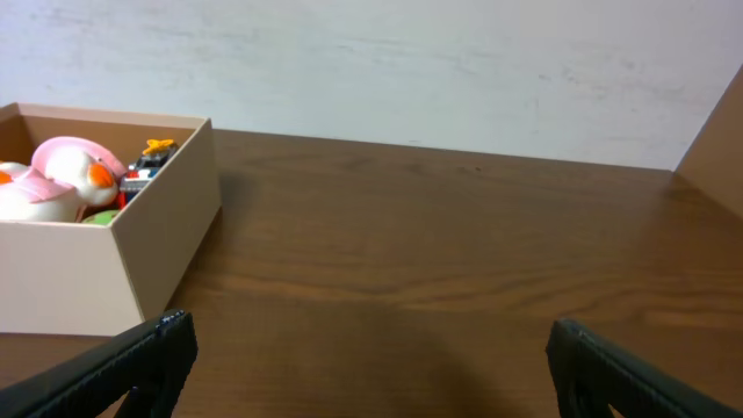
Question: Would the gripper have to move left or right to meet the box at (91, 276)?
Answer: left

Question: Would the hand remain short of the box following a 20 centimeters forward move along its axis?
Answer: nope

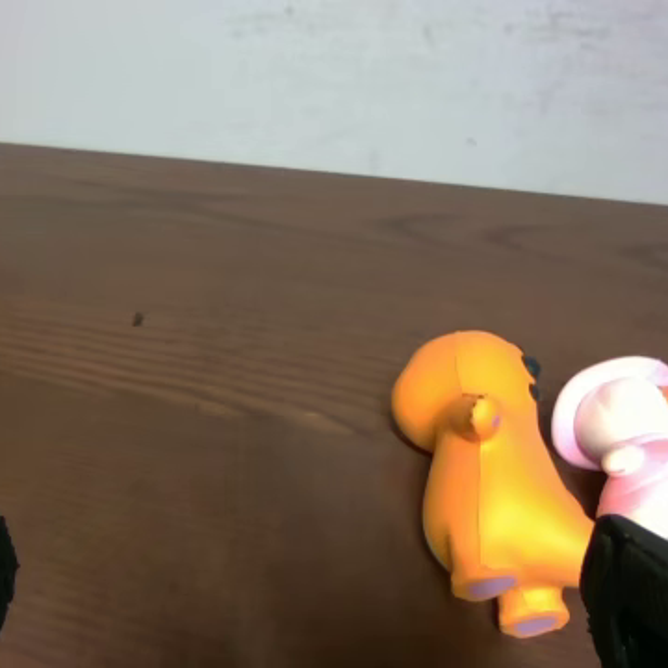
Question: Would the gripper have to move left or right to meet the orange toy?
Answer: right

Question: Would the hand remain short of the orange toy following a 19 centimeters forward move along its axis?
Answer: nope

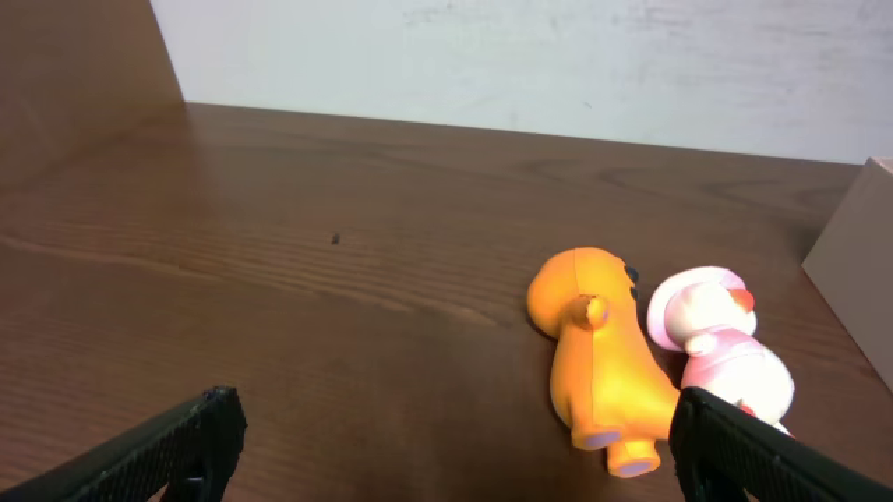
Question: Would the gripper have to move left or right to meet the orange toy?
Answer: right

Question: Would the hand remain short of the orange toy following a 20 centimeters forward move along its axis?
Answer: nope

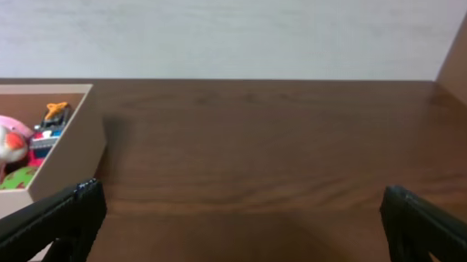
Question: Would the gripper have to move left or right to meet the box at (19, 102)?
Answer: left

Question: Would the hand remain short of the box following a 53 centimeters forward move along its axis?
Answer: nope

